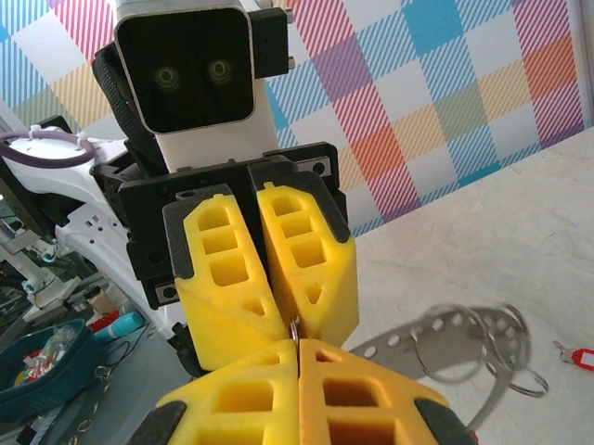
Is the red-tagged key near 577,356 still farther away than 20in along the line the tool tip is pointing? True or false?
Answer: False
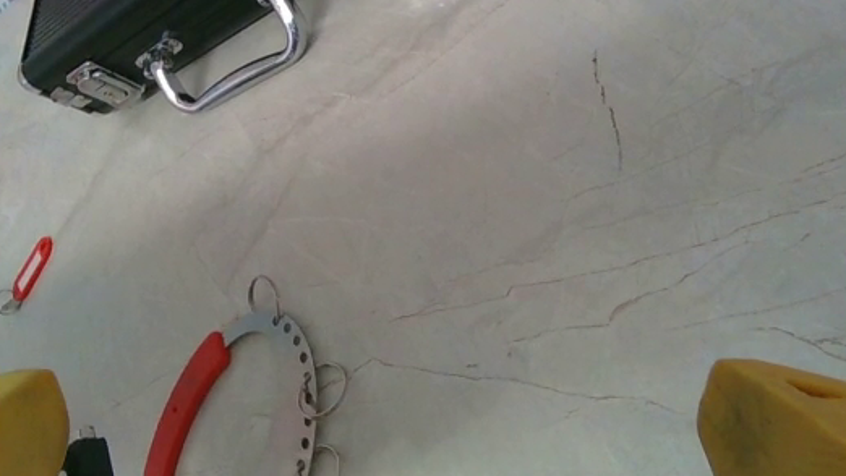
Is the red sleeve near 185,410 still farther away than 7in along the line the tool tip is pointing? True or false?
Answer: False
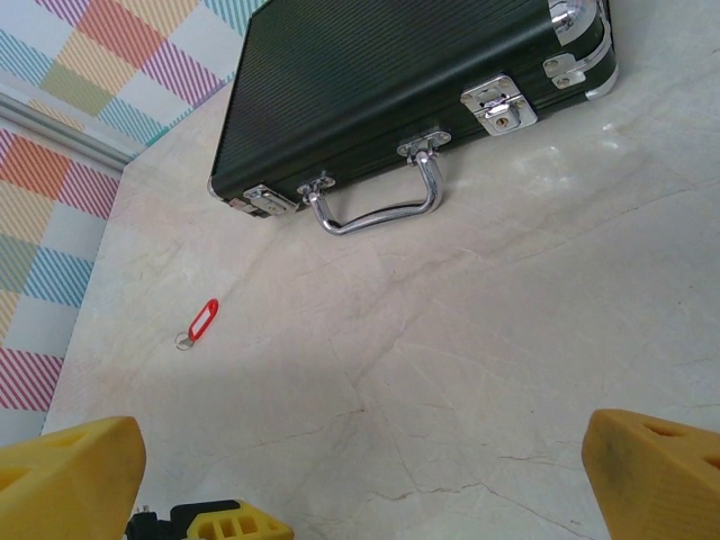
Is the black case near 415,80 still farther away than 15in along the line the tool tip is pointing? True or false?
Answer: False
